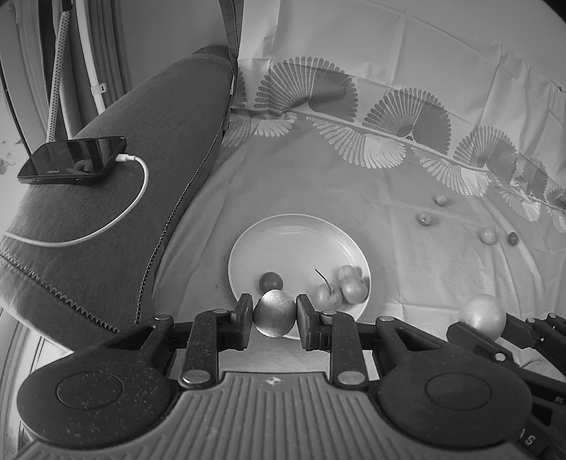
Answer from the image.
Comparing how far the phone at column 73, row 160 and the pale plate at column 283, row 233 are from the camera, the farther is the pale plate.
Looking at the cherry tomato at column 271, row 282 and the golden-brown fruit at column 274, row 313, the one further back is the cherry tomato.
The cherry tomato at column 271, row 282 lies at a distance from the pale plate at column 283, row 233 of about 94 mm.
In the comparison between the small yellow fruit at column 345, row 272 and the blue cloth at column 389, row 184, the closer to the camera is the small yellow fruit.
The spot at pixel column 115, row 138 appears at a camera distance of 258 mm.
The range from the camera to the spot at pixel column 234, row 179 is 475 mm.
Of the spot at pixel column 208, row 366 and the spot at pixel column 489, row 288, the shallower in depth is the spot at pixel column 208, row 366.
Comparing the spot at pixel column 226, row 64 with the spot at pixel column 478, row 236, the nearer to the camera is the spot at pixel column 478, row 236.
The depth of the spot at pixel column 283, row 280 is 357 mm.
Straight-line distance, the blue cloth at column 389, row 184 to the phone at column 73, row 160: 563 mm.
